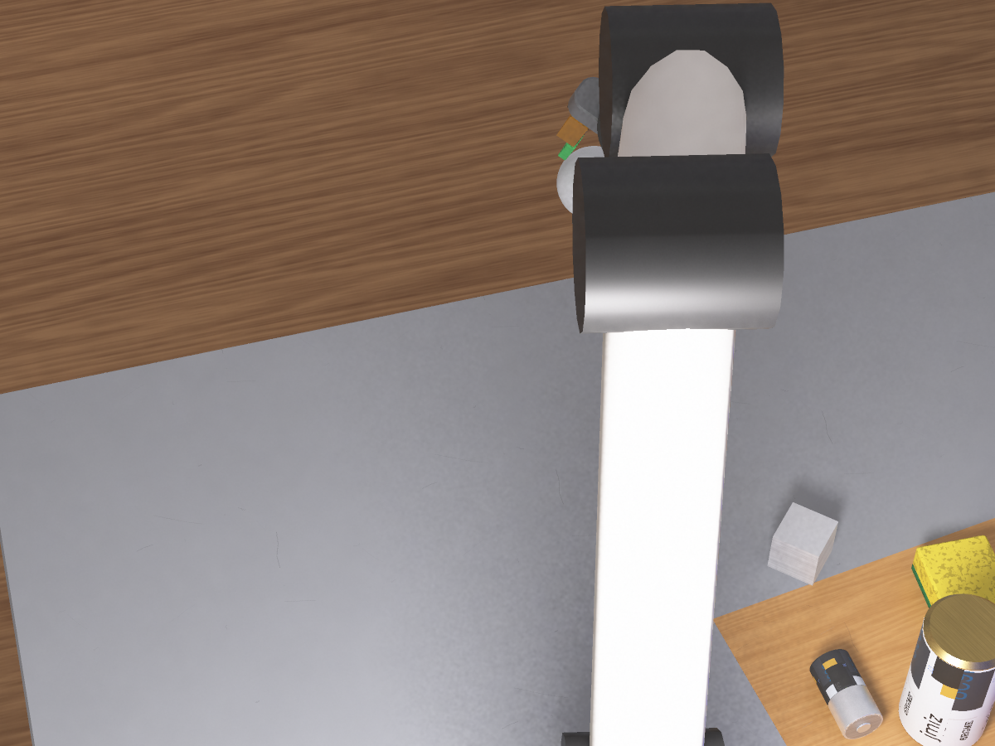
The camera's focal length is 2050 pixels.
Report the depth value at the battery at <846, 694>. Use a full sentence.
By my estimate, the battery at <846, 694> is 5.1 ft from the camera.

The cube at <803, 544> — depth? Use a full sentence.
In this image, the depth of the cube at <803, 544> is roughly 5.3 ft.

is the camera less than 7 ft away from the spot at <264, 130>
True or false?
false

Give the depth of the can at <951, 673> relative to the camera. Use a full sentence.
The can at <951, 673> is at a depth of 4.8 ft.

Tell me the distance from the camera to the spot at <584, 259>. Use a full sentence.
The camera sees the spot at <584, 259> at a depth of 3.4 ft.

